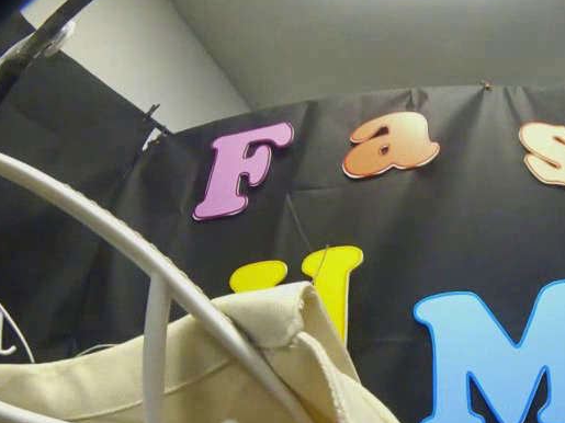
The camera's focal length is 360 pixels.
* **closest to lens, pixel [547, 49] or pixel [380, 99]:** pixel [380, 99]
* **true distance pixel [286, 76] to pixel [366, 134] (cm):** 184.6
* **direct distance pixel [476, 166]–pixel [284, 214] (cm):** 43.7
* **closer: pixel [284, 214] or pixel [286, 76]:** pixel [284, 214]
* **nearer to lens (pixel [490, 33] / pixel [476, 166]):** pixel [476, 166]
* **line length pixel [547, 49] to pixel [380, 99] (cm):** 167.4
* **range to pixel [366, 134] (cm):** 85.0
